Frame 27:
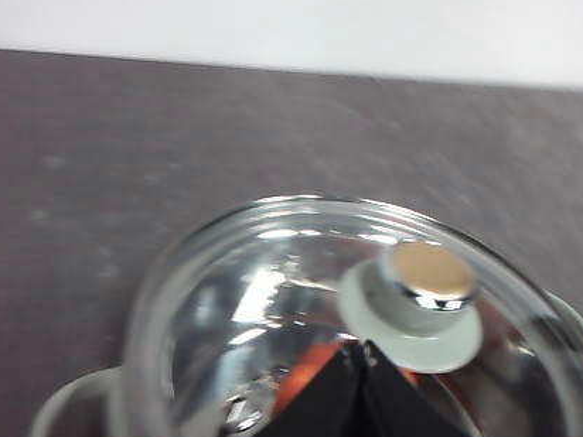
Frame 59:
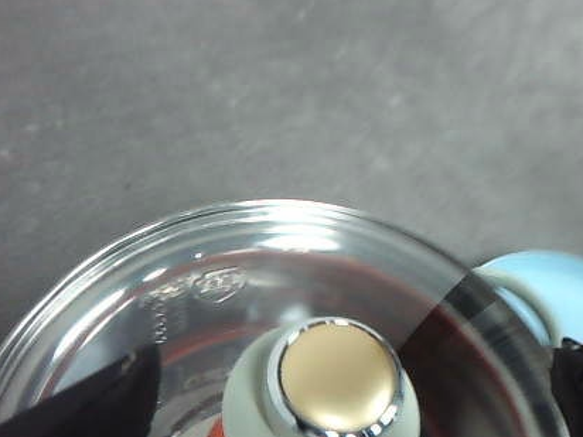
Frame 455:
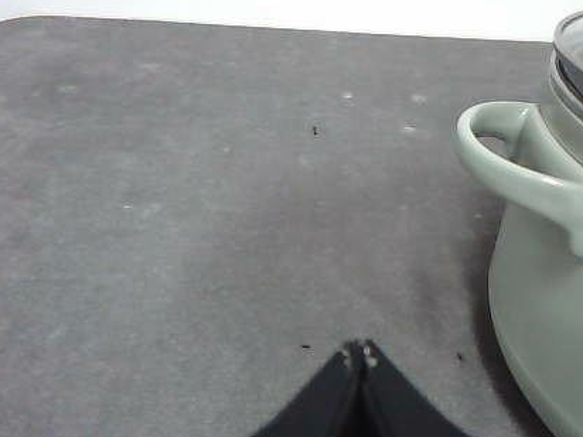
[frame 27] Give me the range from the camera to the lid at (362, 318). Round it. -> 28 centimeters
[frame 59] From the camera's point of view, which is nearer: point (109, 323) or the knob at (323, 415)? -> the knob at (323, 415)
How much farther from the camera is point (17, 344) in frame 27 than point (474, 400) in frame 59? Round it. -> 14 centimeters
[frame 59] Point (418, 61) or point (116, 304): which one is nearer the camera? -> point (116, 304)
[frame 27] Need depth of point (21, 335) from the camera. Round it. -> 44 centimeters
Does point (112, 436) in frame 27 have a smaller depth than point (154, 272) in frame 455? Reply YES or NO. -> YES
